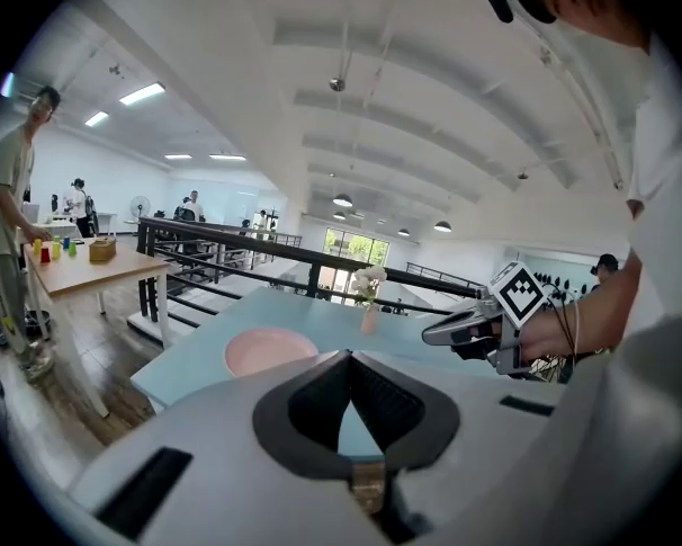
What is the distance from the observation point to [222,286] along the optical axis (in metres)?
2.344

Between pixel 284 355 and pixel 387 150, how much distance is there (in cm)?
477.7

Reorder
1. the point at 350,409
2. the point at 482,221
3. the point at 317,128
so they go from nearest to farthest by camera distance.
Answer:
the point at 350,409, the point at 317,128, the point at 482,221

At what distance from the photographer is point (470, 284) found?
4.344 meters

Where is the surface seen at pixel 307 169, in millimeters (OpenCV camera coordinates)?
(-1145, -3505, 5153)

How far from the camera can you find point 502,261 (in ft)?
11.447

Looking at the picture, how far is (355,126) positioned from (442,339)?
4332 millimetres

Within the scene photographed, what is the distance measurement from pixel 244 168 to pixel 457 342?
19.450 ft

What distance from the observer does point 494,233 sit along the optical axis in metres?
3.622

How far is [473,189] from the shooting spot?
12.721ft

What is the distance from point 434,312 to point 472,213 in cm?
527.6

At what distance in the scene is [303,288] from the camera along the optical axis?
1076mm

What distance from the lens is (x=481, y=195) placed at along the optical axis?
13.009 ft

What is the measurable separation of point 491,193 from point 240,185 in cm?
758.5

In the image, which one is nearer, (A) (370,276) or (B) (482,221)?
(A) (370,276)

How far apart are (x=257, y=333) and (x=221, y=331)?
0.402ft

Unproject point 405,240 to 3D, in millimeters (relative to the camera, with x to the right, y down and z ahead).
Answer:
(2956, -1490, 7363)

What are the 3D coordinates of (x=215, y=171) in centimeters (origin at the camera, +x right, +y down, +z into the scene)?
(-400.0, -316.7, 417.8)

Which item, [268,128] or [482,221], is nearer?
[268,128]

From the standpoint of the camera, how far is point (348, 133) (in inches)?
129.98

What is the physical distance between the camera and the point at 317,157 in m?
4.472

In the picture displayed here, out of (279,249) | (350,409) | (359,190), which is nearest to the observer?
(350,409)

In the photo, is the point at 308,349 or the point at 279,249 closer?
the point at 308,349
